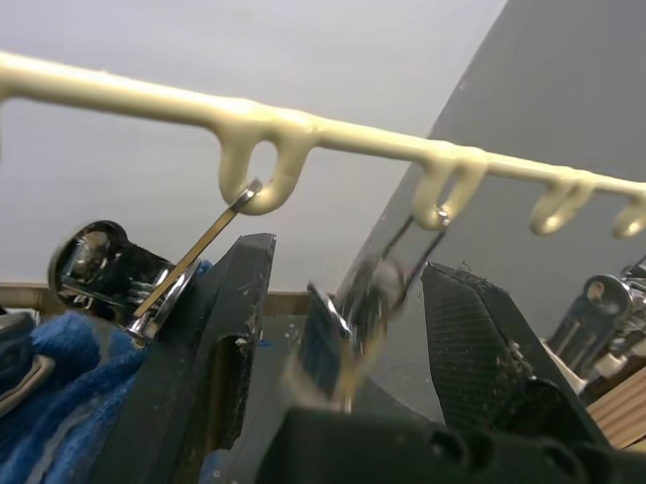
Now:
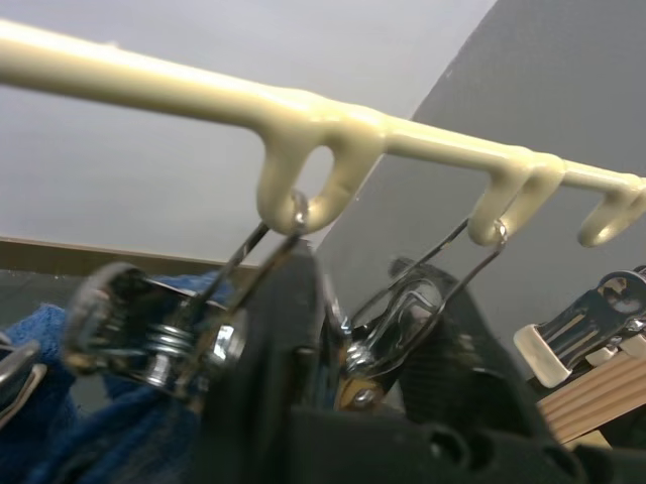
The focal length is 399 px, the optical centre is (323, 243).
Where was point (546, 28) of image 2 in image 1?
[555, 31]
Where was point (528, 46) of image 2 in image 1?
[538, 50]
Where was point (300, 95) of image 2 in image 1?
moved
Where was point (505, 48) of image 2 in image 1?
[515, 55]
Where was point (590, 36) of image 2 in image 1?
[601, 33]
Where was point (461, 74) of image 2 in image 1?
[474, 84]
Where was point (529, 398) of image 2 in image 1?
on the gripper
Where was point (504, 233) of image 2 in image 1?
moved
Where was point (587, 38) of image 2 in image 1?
[598, 35]
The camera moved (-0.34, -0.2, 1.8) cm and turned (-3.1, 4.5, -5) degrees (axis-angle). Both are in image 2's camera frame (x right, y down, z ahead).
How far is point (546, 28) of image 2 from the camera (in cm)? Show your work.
Same point in image 1: (555, 31)
Lens distortion: small
Corrected for the turn = (555, 31) rotated by (3.1, -4.5, 5) degrees = (539, 32)
Parallax in x = 539 - 546 = -7 px, too small to triangulate
Depth ~ 72.3 cm
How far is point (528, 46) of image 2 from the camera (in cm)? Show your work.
Same point in image 1: (538, 50)
Lens distortion: small
Corrected for the turn = (538, 50) rotated by (3.1, -4.5, 5) degrees = (521, 49)
Parallax in x = 521 - 528 = -7 px, too small to triangulate
Depth ~ 75.2 cm
